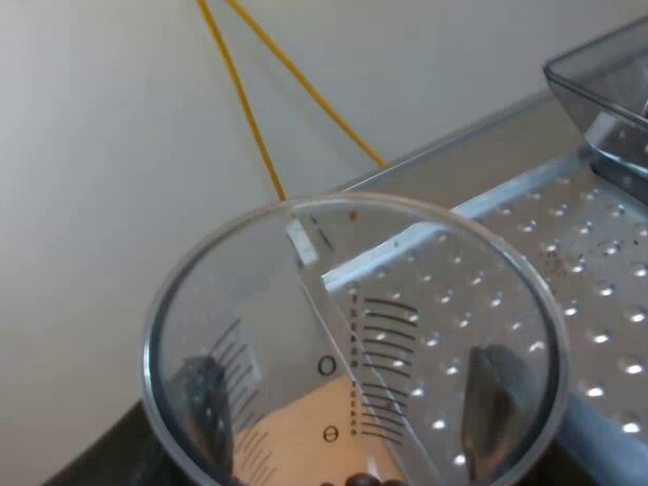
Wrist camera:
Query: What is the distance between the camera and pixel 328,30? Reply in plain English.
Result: Somewhere near 0.982 metres.
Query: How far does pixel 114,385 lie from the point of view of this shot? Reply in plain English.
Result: It's 1.169 metres away.
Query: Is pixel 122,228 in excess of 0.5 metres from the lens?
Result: yes
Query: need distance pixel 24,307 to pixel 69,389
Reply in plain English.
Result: About 0.197 metres apart.
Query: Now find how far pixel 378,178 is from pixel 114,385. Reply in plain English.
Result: The distance is about 0.950 metres.
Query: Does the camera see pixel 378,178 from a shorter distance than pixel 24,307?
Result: yes
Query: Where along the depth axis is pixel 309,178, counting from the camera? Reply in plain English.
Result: 1.078 metres, roughly.
